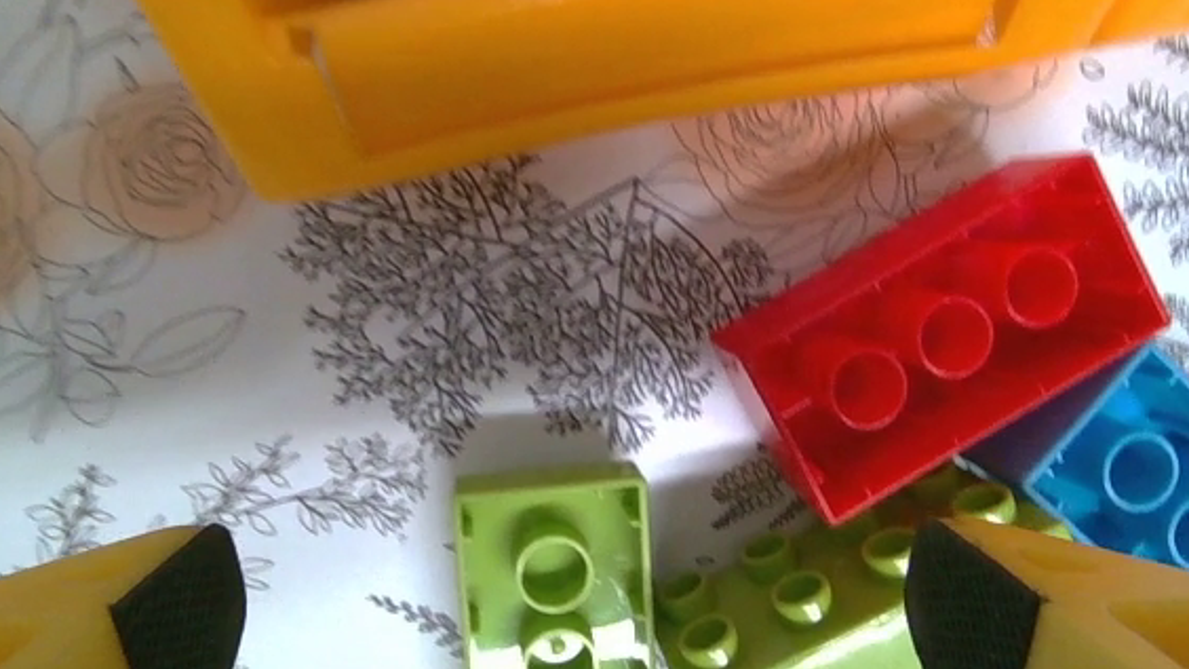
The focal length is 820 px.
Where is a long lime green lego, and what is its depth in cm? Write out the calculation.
Location: (553, 543)
Opposite edges: (465, 622), (650, 614)
Size in pixels = √((650 - 465)² + (622 - 614)²) = 185 px
Physical size ≈ 3.1 cm
Distance = focal length × physical size / size in pixels = 820 × 3.1 / 185 = 13.7 cm
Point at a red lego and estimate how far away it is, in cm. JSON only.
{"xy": [899, 355], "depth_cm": 12.9}
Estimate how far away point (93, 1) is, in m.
0.135
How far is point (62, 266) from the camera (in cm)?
13.7
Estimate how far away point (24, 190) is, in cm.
13.6
